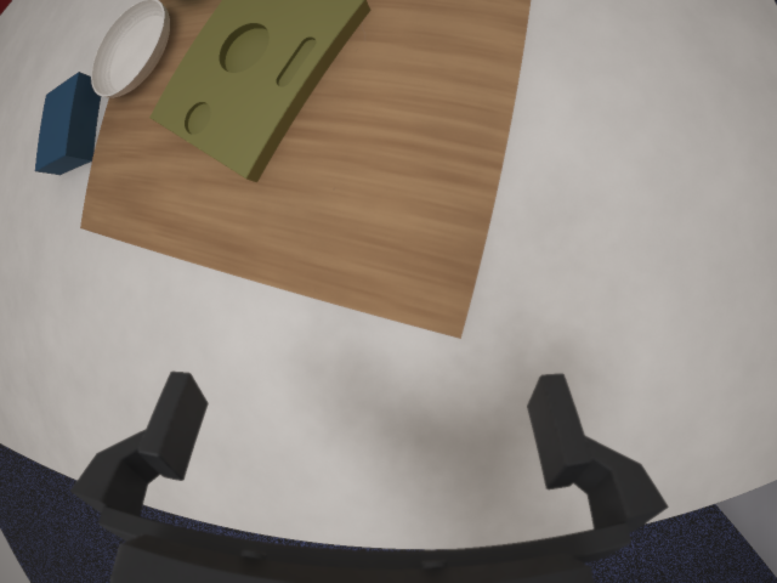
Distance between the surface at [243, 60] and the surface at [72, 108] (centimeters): 17
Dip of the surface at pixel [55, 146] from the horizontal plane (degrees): 0
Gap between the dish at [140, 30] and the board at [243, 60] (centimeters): 3
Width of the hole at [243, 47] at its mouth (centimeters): 4
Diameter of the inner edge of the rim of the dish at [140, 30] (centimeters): 9
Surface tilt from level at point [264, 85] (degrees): 0
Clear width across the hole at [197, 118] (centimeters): 2
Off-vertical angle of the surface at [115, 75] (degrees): 88
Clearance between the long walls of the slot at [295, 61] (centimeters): 1
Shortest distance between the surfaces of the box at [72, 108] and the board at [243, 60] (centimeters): 9
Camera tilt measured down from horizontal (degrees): 77
